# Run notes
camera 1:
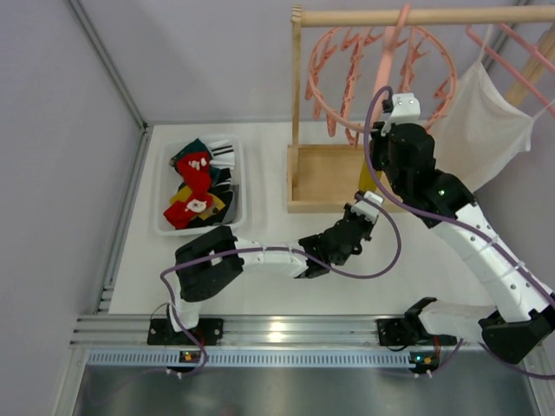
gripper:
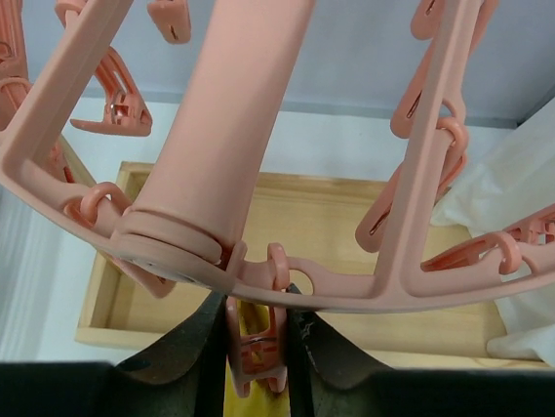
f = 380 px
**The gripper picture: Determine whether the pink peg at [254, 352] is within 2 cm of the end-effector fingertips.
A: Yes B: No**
B: No

